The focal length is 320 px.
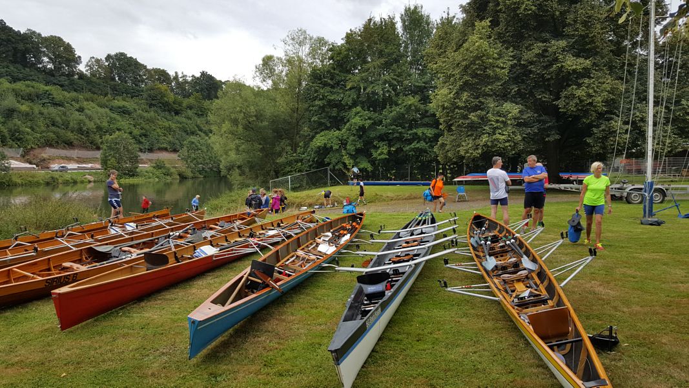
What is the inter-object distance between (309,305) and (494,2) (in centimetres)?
2024

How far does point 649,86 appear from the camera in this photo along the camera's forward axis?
9.77 metres

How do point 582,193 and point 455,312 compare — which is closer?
point 455,312

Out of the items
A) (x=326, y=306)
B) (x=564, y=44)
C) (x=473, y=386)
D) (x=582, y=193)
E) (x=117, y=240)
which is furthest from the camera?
(x=564, y=44)

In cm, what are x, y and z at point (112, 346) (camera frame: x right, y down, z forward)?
(-298, 197, 416)

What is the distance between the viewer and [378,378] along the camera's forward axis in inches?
132

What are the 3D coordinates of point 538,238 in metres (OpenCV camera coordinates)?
(4.86, 1.13, 8.11)

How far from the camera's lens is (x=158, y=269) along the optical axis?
5703 millimetres

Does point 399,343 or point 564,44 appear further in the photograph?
point 564,44

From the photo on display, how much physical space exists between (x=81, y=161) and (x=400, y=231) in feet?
254

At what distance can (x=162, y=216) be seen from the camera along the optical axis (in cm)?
1251

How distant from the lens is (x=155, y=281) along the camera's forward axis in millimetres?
5711

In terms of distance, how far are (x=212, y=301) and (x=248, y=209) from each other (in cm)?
963

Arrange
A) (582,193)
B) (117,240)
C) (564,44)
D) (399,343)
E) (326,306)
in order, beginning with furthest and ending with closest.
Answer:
1. (564,44)
2. (117,240)
3. (582,193)
4. (326,306)
5. (399,343)

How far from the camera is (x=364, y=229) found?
34.5 ft

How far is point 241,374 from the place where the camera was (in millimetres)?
3525

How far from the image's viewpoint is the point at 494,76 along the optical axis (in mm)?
17031

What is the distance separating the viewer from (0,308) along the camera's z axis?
5281 millimetres

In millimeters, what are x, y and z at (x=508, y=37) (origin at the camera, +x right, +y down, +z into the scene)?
(9015, -8607, 17766)

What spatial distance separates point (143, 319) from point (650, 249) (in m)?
9.55

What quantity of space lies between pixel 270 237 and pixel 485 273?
566cm

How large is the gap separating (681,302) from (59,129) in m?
89.2
